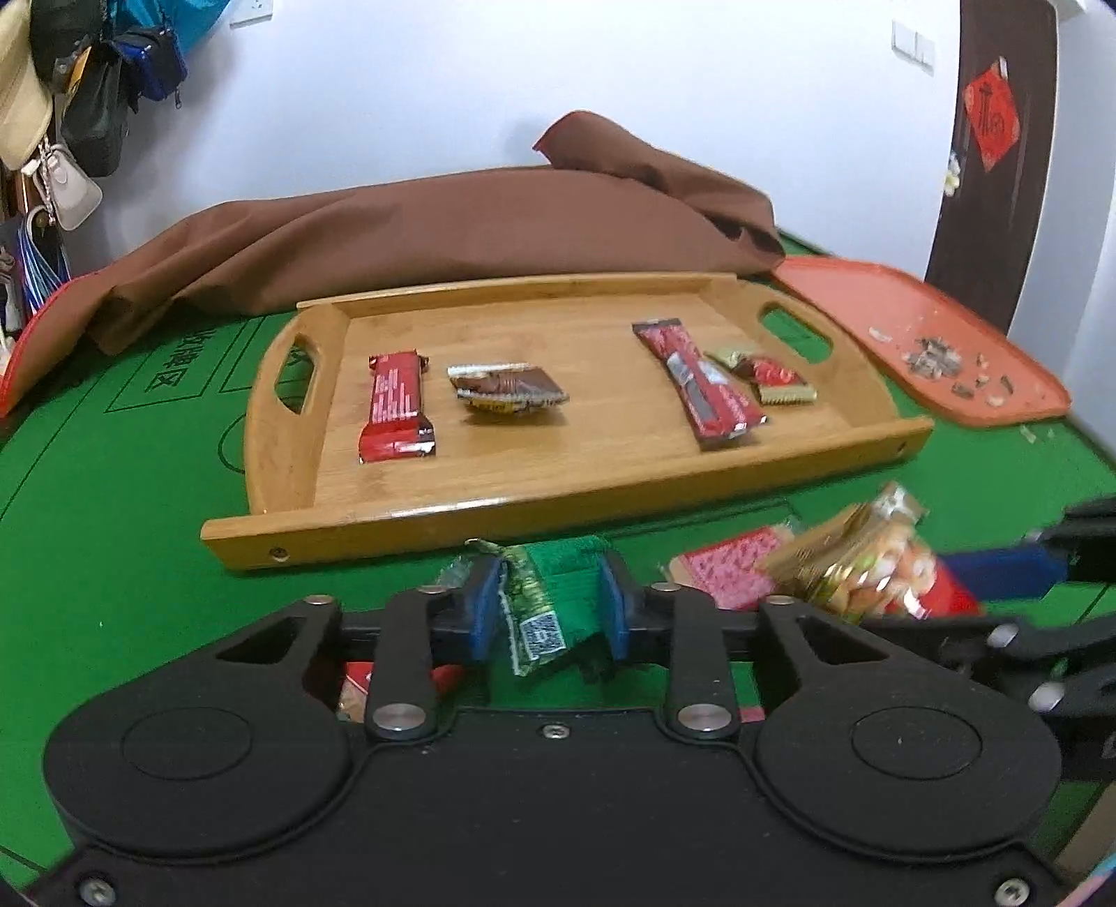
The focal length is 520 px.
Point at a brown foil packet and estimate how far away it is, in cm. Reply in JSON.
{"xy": [506, 388], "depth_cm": 26.0}
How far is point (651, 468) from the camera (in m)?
0.214
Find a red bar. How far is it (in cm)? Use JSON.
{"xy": [395, 409], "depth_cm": 25.2}
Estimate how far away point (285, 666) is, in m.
0.066
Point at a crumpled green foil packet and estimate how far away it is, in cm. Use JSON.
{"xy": [552, 597], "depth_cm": 14.8}
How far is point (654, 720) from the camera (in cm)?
5.9
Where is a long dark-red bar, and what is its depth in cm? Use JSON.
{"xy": [702, 388], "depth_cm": 27.9}
